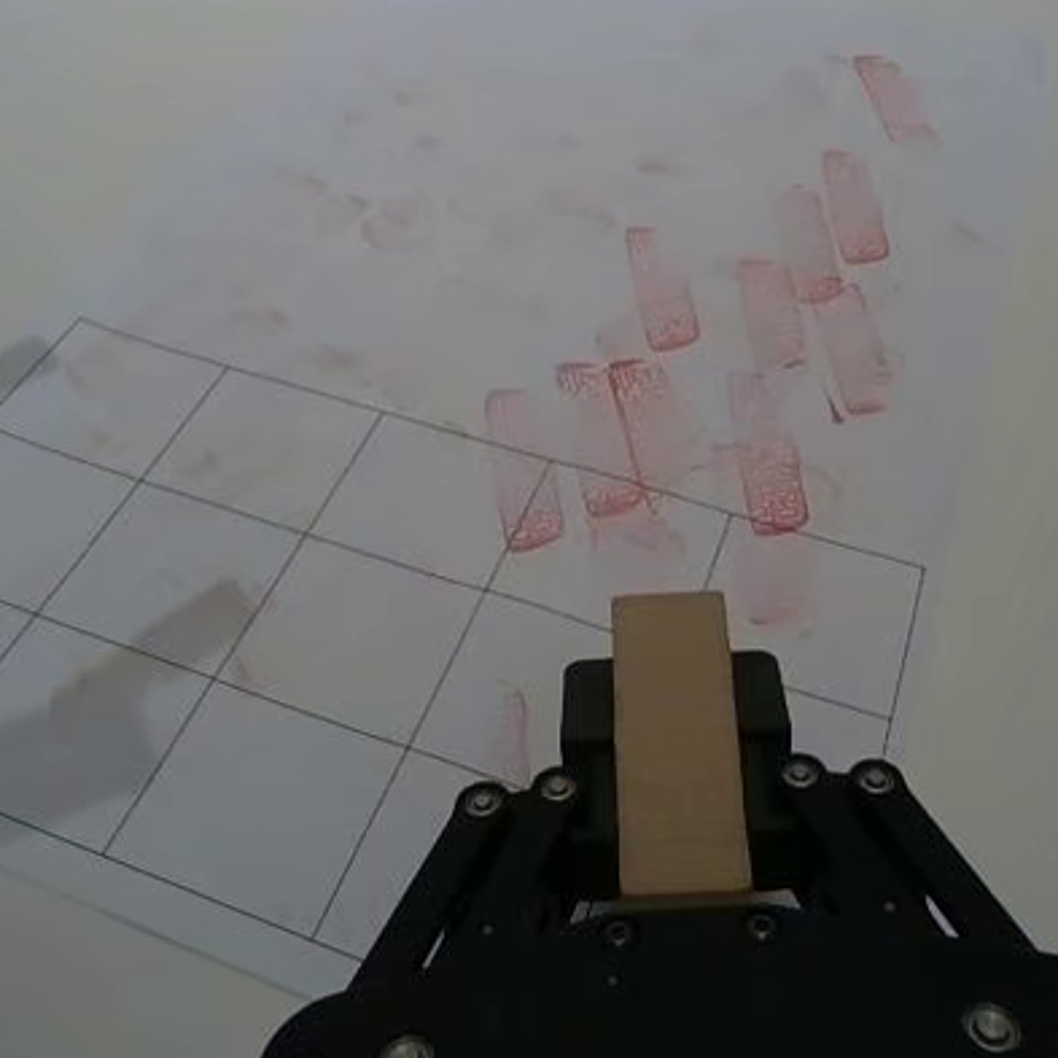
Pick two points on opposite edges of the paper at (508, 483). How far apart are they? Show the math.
Real size ≈ 20.3 cm
Endpoints: (28, 379), (936, 576)
Size in pixels = √((936 − 28)² + (576 − 379)²) = 929 px
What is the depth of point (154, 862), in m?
0.177
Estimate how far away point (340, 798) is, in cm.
18.4
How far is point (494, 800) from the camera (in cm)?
14.6
